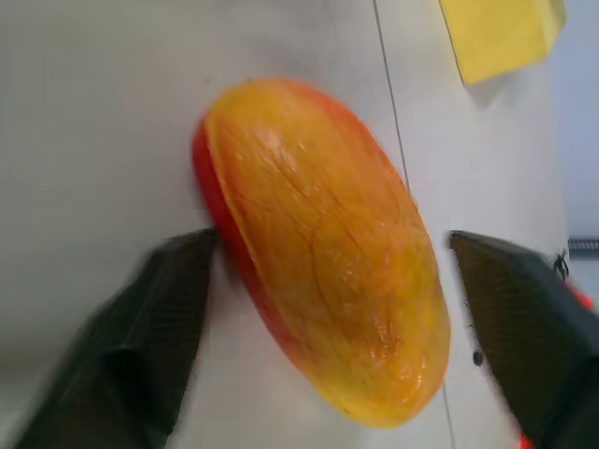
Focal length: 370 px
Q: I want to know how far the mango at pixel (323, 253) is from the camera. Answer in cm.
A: 8.1 cm
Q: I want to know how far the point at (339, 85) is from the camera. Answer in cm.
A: 16.0 cm
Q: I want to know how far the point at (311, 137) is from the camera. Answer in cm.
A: 8.4 cm
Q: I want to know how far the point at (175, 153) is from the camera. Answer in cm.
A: 9.8 cm
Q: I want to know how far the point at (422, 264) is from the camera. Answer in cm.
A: 9.3 cm
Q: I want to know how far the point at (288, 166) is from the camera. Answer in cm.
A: 7.9 cm
